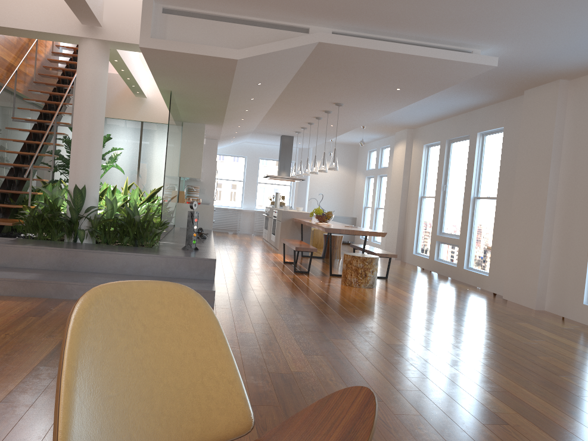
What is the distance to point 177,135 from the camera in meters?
8.30

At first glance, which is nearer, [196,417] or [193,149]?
[196,417]

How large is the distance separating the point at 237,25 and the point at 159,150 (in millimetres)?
5544

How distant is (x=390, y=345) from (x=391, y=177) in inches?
326

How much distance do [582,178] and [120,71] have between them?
20.7 ft

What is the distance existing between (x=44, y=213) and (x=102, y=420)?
16.7 ft

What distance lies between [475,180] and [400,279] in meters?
1.96

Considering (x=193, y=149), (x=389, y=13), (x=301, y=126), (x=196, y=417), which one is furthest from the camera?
(x=301, y=126)

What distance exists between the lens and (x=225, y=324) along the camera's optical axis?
13.8 ft

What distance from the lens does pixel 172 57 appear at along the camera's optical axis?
4.95 meters

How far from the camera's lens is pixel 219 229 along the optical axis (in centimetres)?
1472

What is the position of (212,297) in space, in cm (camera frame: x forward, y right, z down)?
(480, -74, 70)

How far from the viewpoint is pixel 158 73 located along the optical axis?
5687mm

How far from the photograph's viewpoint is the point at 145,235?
5821mm

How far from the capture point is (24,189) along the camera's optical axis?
658 cm

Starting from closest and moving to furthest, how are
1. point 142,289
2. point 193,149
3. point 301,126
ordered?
point 142,289
point 193,149
point 301,126

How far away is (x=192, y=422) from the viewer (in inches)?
59.6

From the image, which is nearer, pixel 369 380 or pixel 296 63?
pixel 369 380

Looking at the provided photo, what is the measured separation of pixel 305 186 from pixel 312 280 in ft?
26.8

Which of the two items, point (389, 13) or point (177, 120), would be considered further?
point (177, 120)

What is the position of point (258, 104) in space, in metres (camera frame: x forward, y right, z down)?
(8.00, -0.53, -1.76)

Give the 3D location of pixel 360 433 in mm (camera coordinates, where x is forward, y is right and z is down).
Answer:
(1307, 163, 527)

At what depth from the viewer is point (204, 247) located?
640 centimetres
